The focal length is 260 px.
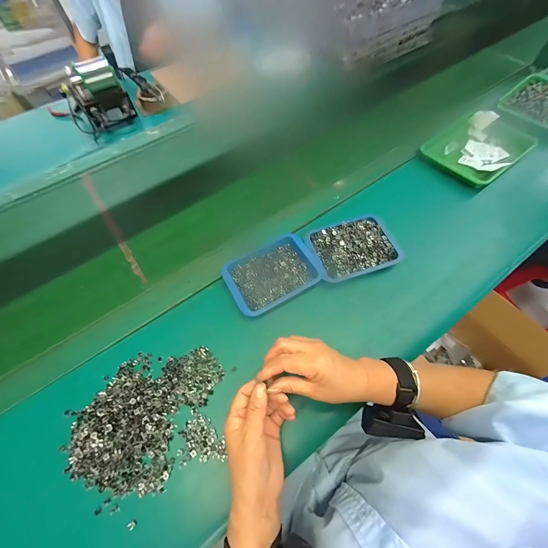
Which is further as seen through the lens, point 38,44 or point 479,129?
point 38,44

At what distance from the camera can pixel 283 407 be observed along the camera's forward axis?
312mm

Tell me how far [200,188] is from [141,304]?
56.5 cm

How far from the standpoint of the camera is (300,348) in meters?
0.31

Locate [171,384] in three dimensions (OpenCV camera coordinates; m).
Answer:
(-0.154, 0.166, 0.384)

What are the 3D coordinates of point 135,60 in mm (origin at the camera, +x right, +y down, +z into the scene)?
(-544, -837, 1005)

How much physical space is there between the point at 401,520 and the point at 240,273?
36.7cm

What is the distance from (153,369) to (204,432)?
0.12 metres

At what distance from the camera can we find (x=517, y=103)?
66.3 cm

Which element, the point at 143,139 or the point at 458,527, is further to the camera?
the point at 143,139

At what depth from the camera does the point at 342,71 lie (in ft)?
2.60

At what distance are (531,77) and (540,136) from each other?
0.23 metres

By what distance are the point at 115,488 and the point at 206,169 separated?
879mm

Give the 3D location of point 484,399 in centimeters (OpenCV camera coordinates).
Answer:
(24.7, 14.8, 30.0)

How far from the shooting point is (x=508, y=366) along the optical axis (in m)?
0.97

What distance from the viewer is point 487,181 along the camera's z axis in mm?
521

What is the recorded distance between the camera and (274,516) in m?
0.27

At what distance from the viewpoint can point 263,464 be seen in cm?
27.8

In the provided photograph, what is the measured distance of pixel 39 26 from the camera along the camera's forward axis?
1.39 m

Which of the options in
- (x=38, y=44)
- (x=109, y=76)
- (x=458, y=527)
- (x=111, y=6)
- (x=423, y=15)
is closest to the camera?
(x=458, y=527)

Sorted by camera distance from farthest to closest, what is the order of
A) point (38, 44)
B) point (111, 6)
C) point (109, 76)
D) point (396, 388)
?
1. point (38, 44)
2. point (111, 6)
3. point (109, 76)
4. point (396, 388)

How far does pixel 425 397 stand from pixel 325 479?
0.20 m

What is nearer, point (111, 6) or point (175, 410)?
point (175, 410)
